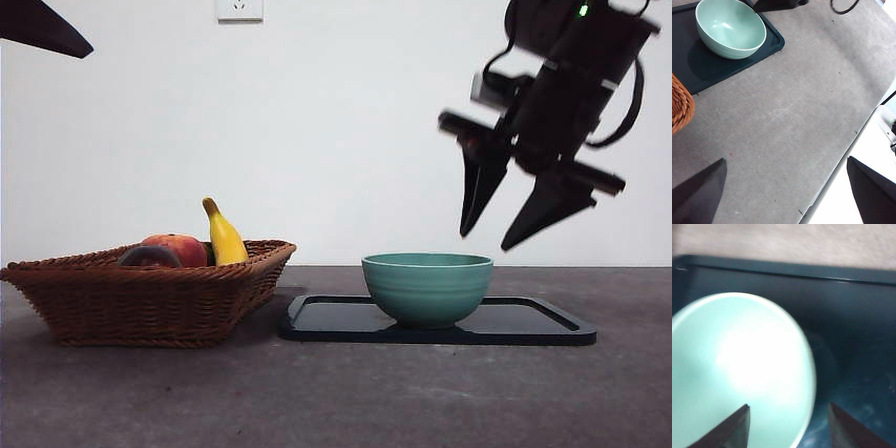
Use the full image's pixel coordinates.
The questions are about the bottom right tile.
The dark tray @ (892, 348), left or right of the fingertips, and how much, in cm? 7.6 cm to the right
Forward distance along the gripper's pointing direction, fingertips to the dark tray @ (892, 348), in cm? 6.4 cm
